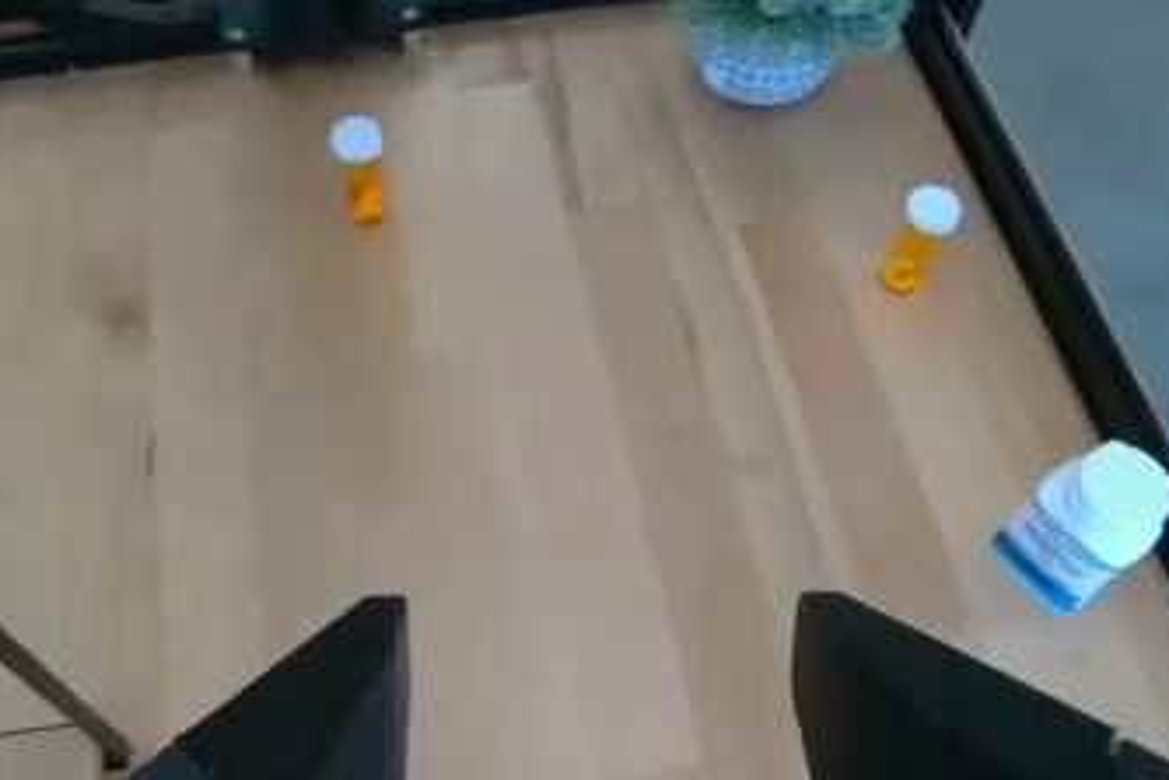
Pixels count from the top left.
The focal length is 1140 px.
### Should a rope on the white cap seen at <932, 204> be pulled leftwards to centre it in the frame?
yes

### Which is safer from a crop that removes the top part of the photo, the small white bottle seen at <1079, 533> or the white cap seen at <932, 204>?
the small white bottle

### Which way should the camera pan to bring the white cap seen at <932, 204> to the centre of the view, left or right?
right

